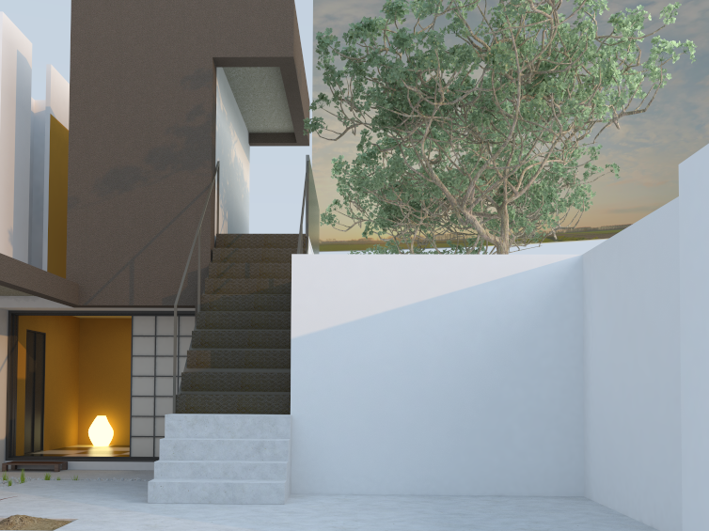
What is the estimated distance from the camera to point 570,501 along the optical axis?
7.16 meters

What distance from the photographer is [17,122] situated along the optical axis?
11.1 metres

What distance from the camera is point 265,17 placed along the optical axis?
10472 millimetres

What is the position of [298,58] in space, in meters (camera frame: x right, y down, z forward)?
(-0.74, -2.70, 11.31)

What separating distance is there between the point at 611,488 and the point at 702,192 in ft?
10.4

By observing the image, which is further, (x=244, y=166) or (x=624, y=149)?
(x=624, y=149)

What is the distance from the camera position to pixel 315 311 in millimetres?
7784

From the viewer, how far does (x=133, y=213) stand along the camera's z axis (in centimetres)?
1010

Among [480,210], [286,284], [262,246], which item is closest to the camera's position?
[286,284]

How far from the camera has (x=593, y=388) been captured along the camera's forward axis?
7345 millimetres

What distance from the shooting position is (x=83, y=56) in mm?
10405

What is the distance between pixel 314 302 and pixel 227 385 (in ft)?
4.11

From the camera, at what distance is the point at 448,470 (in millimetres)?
7562

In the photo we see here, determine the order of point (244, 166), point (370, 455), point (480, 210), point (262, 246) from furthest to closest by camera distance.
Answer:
point (480, 210)
point (244, 166)
point (262, 246)
point (370, 455)

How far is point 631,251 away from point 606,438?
1.62 m

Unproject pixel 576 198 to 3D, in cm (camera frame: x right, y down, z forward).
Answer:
(403, -119, 1544)

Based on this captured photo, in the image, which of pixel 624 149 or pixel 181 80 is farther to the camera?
pixel 624 149

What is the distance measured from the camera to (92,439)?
12.8 meters

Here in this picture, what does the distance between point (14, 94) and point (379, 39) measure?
44.8ft

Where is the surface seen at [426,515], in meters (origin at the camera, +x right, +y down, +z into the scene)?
(0.56, 1.92, 6.24)

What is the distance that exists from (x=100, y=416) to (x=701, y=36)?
16.2 m

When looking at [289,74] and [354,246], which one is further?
[354,246]

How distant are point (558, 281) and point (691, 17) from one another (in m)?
15.3
